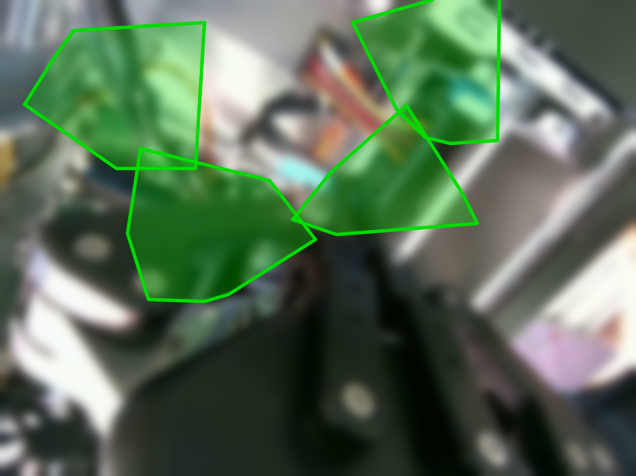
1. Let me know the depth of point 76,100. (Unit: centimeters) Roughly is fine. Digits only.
24
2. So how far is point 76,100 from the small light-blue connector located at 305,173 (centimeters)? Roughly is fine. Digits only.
18
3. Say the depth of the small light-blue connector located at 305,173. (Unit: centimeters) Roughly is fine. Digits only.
16
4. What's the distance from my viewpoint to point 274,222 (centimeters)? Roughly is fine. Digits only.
11
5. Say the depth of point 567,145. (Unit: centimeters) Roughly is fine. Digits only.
16
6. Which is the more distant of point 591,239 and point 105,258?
point 591,239
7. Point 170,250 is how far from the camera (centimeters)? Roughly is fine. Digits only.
8
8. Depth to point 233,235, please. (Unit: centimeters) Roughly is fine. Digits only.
10
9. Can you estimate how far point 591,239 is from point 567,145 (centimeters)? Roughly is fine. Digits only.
4
